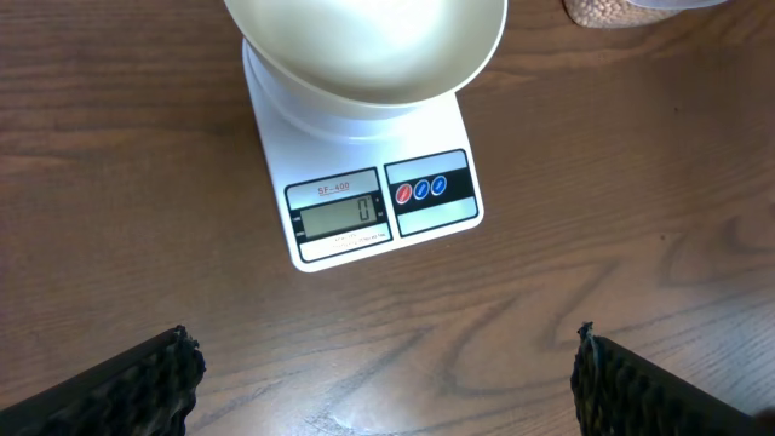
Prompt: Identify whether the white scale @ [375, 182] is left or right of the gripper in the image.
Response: Left, no doubt.

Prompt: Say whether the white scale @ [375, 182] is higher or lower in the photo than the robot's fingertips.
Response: In the photo, the white scale @ [375, 182] appears higher than the robot's fingertips.

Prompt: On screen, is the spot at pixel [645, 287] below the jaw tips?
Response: No.

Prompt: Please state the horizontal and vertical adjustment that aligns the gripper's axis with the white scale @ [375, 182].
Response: Move 0.011 m to the left and 0.031 m down.

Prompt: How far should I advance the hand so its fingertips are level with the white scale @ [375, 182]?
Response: About 0.199 m.

